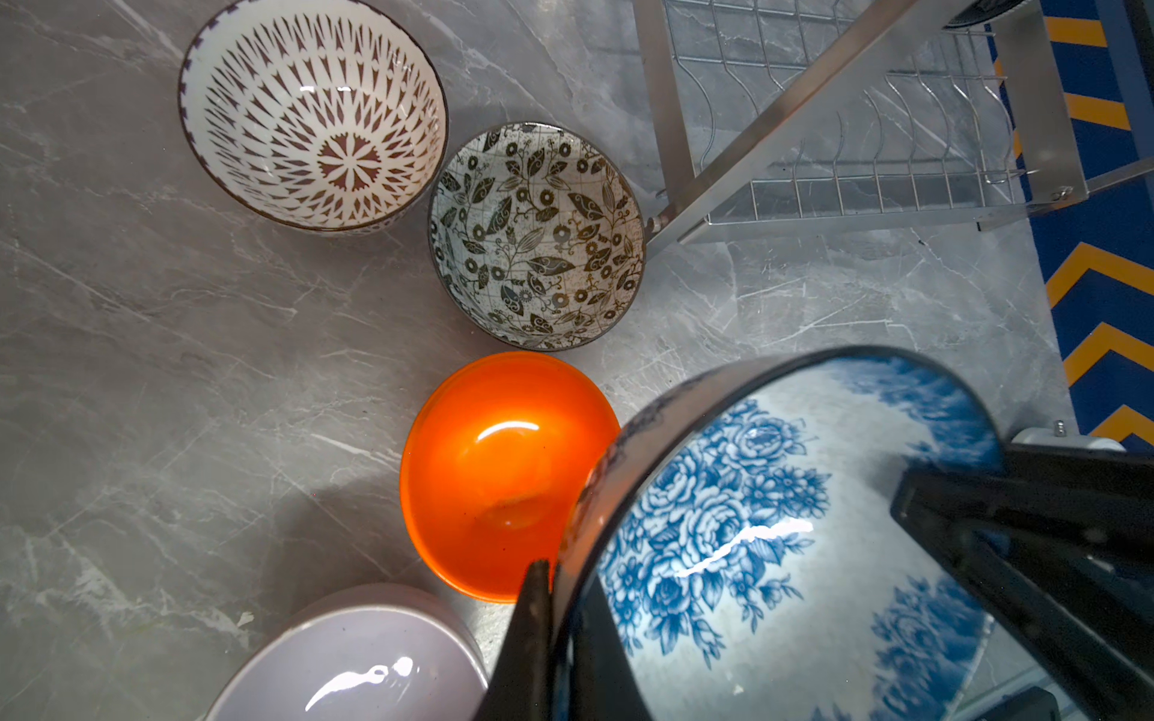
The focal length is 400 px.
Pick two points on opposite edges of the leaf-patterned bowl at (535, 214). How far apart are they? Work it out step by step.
Actual span ≈ 11.7 cm
Opposite edges: (456, 155), (619, 319)
Span in the image = √((619 − 456)² + (319 − 155)²) = 231 px
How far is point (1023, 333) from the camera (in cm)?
39.3
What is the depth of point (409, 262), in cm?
24.8
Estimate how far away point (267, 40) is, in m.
0.199
